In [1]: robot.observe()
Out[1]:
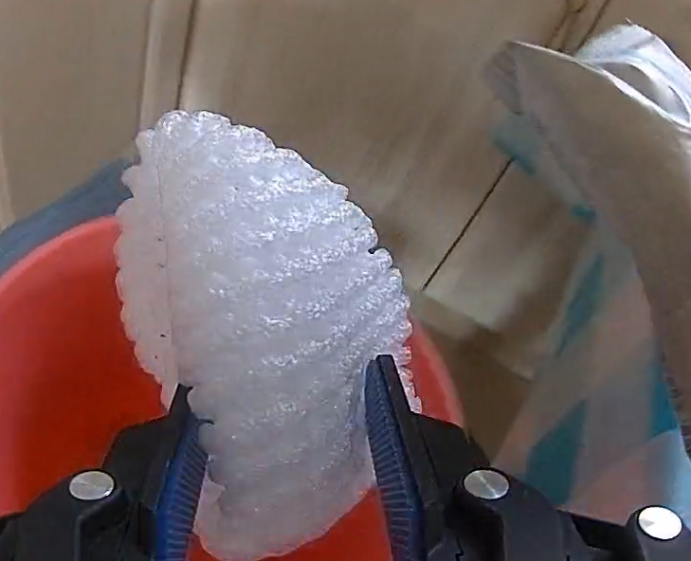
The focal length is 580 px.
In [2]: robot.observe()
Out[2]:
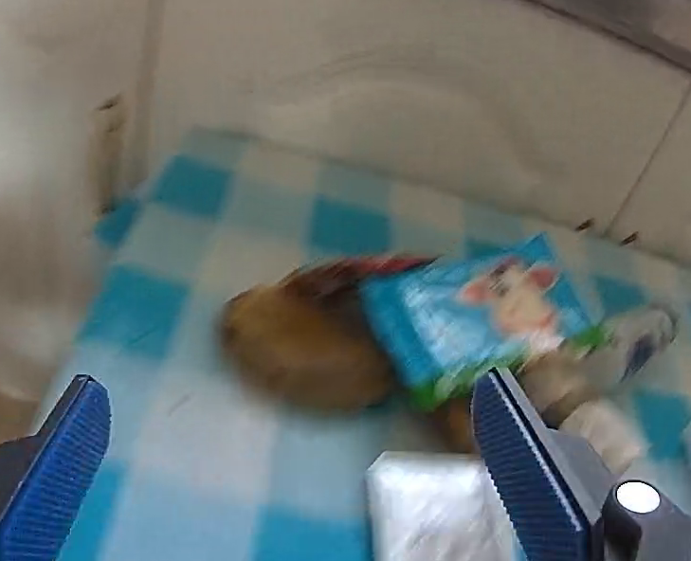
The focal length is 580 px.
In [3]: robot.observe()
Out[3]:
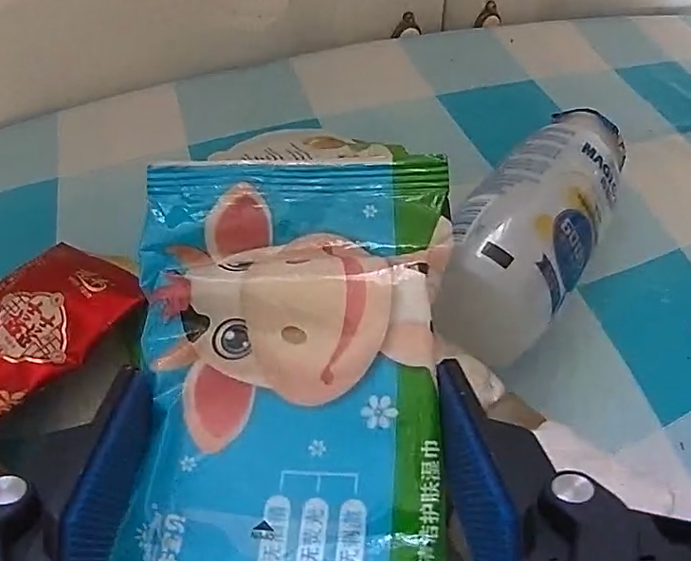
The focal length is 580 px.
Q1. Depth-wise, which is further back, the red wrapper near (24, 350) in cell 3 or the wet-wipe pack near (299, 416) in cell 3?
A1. The red wrapper.

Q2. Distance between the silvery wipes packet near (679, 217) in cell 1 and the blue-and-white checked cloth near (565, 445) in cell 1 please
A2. Roughly 7.6in.

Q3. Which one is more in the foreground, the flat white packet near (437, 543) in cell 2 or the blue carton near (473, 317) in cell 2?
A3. The flat white packet.

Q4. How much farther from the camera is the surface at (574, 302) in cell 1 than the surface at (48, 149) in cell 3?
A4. 5.2in.

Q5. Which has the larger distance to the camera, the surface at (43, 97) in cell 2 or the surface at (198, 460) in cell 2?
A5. The surface at (43, 97) in cell 2.

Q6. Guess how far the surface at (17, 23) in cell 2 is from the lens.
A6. Roughly 14.0in.

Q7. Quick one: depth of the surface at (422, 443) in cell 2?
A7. Roughly 10.9in.

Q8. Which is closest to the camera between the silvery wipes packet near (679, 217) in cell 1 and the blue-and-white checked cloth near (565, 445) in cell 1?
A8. The silvery wipes packet.

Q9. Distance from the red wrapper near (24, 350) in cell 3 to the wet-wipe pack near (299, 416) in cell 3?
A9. Roughly 3.5in.

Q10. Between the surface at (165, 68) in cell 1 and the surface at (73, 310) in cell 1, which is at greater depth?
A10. The surface at (165, 68) in cell 1.

